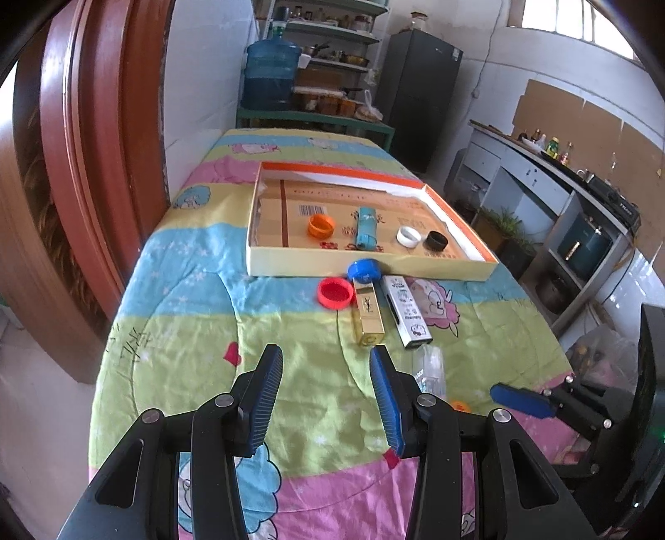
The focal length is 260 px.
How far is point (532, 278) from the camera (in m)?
1.070
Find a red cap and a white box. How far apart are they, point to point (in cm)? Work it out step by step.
Red cap: pixel (334, 293), depth ≈ 22.6 cm
White box: pixel (409, 312), depth ≈ 22.0 cm
Offset in the image plane ≈ 6.9 cm
Depth offset = 22.6 - 22.0 = 0.6 cm
Straight-line distance = √(offset in the image plane² + depth offset²) = √(6.9² + 0.6²) = 6.9 cm
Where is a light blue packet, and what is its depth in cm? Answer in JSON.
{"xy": [365, 227], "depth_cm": 29.6}
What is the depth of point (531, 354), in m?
0.219
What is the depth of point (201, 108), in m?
0.374
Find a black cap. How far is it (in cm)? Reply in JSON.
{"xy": [436, 241], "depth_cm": 31.8}
